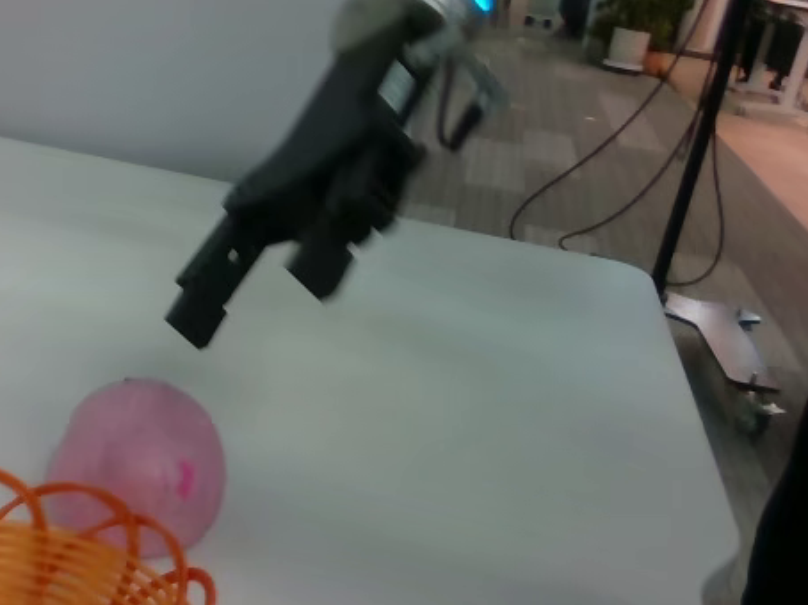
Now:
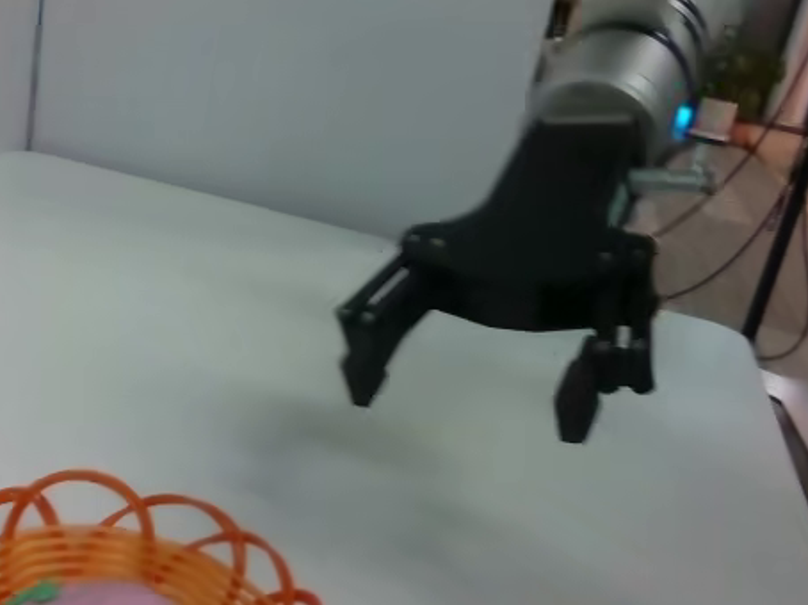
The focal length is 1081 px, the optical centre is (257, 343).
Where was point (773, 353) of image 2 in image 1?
[688, 278]
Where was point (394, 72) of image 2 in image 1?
[290, 25]
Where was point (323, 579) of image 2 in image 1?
[229, 550]
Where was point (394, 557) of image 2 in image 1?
[300, 522]
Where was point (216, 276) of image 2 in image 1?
[120, 246]
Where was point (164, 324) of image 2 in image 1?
[66, 300]
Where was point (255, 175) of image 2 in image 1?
[158, 138]
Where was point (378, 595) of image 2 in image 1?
[284, 561]
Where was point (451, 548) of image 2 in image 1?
[357, 508]
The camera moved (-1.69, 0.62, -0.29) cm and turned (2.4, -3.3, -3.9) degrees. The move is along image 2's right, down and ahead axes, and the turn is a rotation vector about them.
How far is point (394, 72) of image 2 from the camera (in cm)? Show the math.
In image 1: (290, 25)
Lens distortion: small
Without the rotation = (290, 25) rotated by (-2.4, 3.3, 3.9) degrees = (372, 78)
Disparity in x = 372 - 394 = -22 px
Pixels from centre = 372 - 257 = 115 px
Depth = (focal length * move right - pixels from centre * move ahead) / disparity = (1081 * (-1.69) - 115 * (-0.29)) / (-22) = (-1826.89 - (-33.35)) / (-22) = -1793.54 / (-22) = 81.5 cm
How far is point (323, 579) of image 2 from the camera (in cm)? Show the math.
In image 1: (229, 550)
Lens distortion: small
Without the rotation = (229, 550) rotated by (-2.4, 3.3, 3.9) degrees = (276, 597)
Disparity in x = 276 - 323 = -47 px
Pixels from centre = 276 - 257 = 19 px
Depth = (focal length * move right - pixels from centre * move ahead) / disparity = (1081 * (-1.69) - 19 * (-0.29)) / (-47) = (-1826.89 - (-5.51)) / (-47) = -1821.38 / (-47) = 38.8 cm
